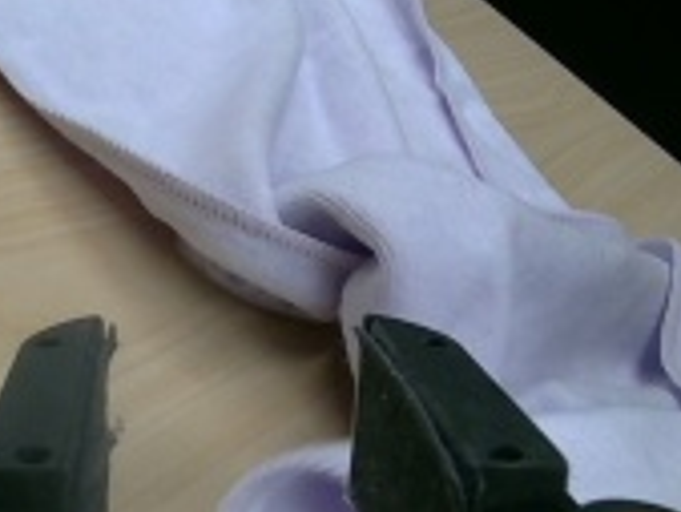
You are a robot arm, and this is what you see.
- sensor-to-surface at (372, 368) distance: 99mm
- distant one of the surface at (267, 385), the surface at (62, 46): the surface at (62, 46)
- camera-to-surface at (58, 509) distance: 67mm
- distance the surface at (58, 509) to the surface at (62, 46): 255mm
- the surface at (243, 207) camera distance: 233mm
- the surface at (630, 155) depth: 588mm
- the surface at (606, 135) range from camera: 588mm
